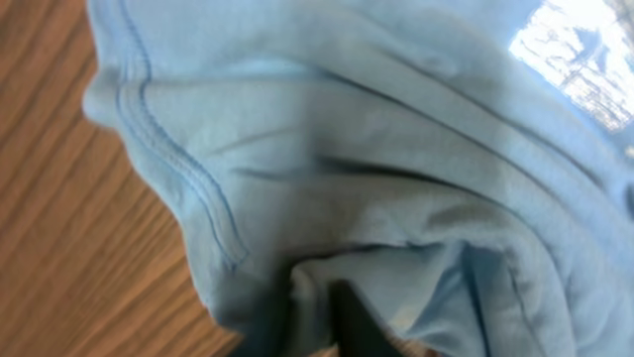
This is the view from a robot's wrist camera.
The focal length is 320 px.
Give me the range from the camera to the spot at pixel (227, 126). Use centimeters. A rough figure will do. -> Roughly 13 centimeters from the viewpoint.
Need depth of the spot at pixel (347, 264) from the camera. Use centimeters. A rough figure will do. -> It's 13 centimeters away.
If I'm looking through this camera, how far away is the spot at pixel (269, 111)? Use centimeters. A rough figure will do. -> 13 centimeters, roughly.
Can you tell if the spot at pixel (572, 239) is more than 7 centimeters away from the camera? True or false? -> true
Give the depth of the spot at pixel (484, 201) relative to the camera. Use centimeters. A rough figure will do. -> I'd say 12 centimeters.
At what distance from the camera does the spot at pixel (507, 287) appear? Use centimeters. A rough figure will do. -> I'd say 13 centimeters.
